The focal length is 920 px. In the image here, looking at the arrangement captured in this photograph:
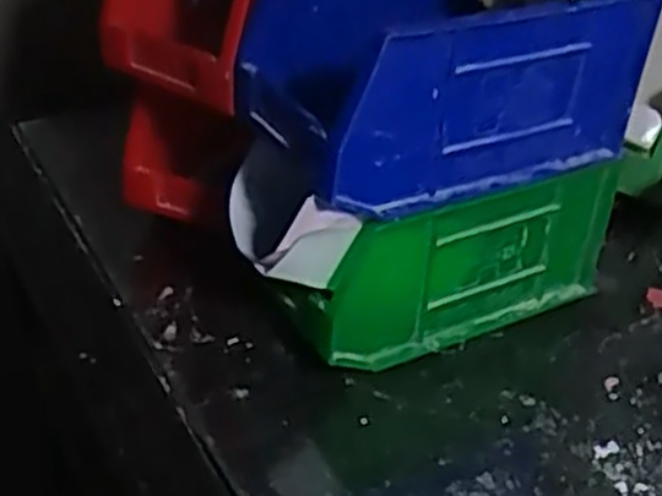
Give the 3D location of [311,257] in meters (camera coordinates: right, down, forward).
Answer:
(-0.008, 0.004, 0.401)

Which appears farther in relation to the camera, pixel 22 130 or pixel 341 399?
pixel 22 130

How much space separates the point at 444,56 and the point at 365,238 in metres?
0.086

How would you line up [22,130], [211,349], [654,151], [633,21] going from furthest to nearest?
[22,130], [654,151], [211,349], [633,21]

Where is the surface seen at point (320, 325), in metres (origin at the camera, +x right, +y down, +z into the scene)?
(-0.005, 0.036, 0.423)

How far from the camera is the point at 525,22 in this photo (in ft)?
1.234

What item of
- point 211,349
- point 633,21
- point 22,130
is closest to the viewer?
point 633,21

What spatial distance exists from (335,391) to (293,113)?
13.3cm

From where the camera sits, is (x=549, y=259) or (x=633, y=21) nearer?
(x=633, y=21)

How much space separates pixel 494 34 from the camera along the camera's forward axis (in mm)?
373

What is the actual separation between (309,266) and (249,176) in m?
0.066

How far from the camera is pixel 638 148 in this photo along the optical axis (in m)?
0.551

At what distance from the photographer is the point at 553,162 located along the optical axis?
0.437 metres

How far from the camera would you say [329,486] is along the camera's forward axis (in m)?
0.387

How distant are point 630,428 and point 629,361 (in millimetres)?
46

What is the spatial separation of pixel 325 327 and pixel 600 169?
0.158 m

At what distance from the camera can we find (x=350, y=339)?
1.412ft

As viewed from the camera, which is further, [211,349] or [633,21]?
[211,349]

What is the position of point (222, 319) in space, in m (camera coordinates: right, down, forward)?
(-0.056, 0.037, 0.475)

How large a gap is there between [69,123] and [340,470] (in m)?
0.354

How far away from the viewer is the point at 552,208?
1.495 ft

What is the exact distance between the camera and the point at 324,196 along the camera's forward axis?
375 mm

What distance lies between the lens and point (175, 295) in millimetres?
488
